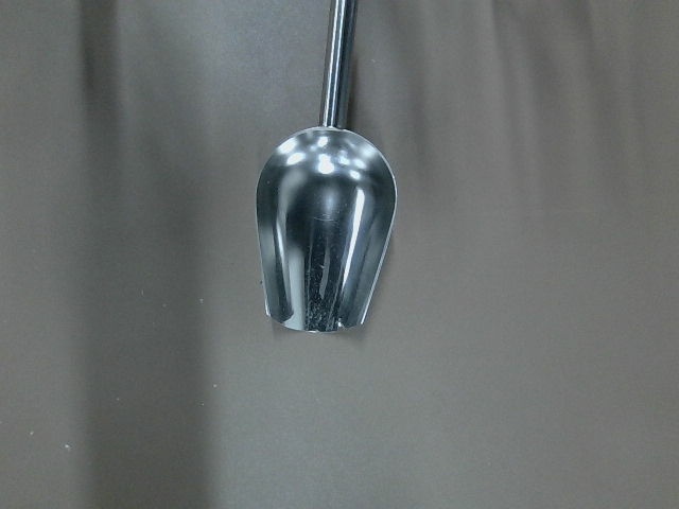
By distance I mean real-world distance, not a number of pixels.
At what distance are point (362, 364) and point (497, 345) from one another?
10.6 centimetres

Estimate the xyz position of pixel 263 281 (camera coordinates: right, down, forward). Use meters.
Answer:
(-0.055, 0.020, 0.349)

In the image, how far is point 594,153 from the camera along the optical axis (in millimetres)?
391

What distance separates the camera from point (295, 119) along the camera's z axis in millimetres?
373

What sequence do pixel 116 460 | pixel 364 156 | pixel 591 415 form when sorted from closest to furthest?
pixel 364 156
pixel 116 460
pixel 591 415

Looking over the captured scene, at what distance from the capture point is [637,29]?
39.7cm

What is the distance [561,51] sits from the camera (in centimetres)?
39.1

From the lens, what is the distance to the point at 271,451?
0.365m

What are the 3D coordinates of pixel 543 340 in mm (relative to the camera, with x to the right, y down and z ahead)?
(159, 69, 384)

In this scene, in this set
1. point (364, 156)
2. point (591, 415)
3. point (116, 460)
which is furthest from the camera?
point (591, 415)

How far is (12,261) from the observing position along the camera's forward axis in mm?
354

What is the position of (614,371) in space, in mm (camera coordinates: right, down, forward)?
(217, 94, 388)

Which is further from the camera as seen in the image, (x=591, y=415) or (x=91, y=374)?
(x=591, y=415)

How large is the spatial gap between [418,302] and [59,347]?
0.872 feet

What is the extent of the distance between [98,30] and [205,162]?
12.6 centimetres

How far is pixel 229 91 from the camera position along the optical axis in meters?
0.370

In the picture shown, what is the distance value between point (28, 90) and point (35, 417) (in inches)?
9.36

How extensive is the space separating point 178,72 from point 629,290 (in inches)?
15.31

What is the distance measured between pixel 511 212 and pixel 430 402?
16.0cm

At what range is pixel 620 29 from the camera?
0.396 metres

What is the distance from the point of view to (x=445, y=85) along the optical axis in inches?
15.08

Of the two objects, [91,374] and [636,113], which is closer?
[91,374]

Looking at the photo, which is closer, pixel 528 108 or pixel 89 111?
pixel 89 111
